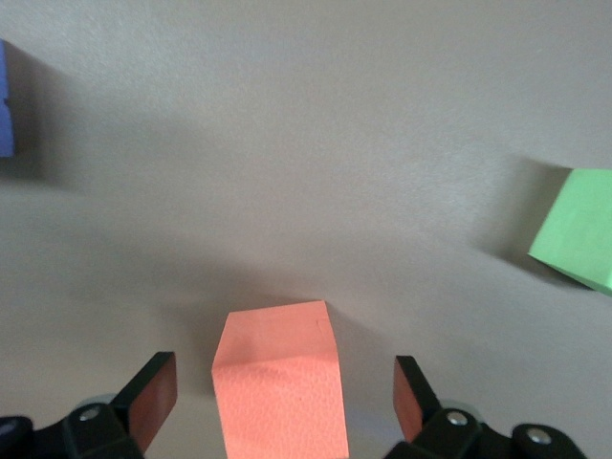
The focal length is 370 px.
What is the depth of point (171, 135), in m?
0.205
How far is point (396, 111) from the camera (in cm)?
20.9
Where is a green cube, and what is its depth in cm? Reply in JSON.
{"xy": [572, 243], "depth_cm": 20.2}
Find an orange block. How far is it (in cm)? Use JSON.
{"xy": [274, 365], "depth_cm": 16.7}
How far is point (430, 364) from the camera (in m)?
0.241
